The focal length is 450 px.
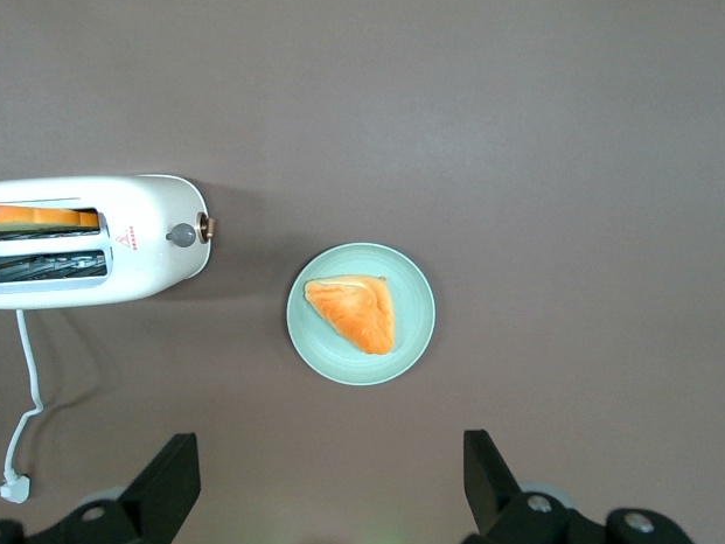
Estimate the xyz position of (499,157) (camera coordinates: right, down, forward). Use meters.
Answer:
(0.183, -0.154, 0.600)

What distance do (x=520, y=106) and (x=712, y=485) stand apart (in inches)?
26.07

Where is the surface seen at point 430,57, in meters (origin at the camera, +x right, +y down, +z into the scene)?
(0.087, -0.275, 0.575)

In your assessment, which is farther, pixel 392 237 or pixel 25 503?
pixel 25 503

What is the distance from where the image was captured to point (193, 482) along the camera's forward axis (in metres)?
0.137

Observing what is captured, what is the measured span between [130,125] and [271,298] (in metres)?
0.289

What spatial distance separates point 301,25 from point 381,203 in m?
0.245

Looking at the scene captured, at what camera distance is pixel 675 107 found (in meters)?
0.596

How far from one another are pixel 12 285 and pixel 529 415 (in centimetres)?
67.4

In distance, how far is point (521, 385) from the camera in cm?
66.0

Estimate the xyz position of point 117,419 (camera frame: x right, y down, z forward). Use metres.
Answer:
(-0.355, 0.214, 0.647)

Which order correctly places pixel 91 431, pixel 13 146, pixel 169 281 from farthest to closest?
pixel 91 431 > pixel 13 146 > pixel 169 281

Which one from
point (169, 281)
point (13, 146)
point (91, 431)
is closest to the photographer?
point (169, 281)

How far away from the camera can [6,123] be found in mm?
570

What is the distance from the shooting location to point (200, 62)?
0.566 m

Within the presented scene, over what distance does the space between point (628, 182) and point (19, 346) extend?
873 mm

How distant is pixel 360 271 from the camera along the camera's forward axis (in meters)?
0.615

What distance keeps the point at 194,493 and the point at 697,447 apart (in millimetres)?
822

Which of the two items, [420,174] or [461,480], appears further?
[461,480]

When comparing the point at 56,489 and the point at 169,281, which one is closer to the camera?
the point at 169,281

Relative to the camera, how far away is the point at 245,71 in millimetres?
570

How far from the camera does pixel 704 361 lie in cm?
66.4

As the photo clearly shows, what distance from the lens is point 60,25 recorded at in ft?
1.813
